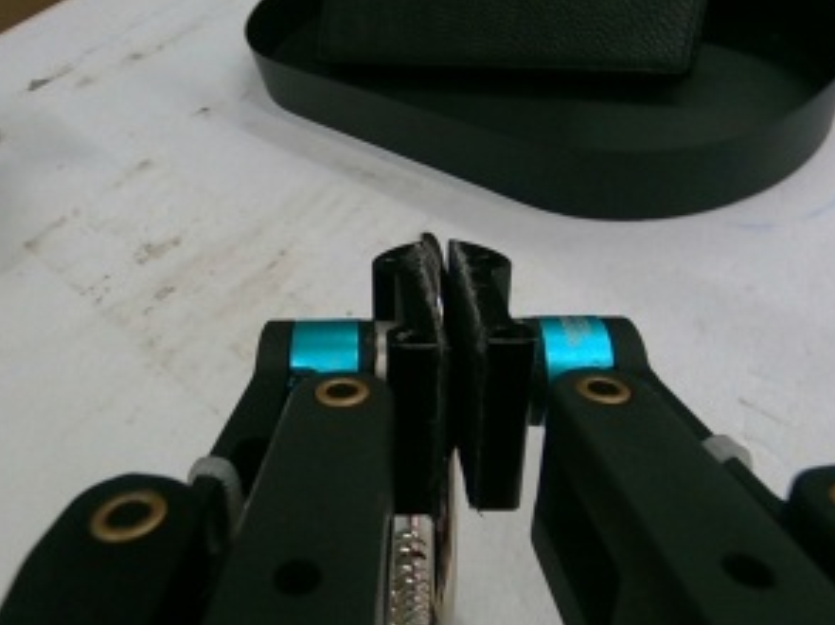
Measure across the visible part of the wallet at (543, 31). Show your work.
Actual size ≈ 18.3 cm
Edge pixels: (322, 31), (700, 31)
Size in the image = 700 − 322 = 378 px
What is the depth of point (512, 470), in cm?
9.2
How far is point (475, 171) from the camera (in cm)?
24.6
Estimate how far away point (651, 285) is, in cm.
20.0
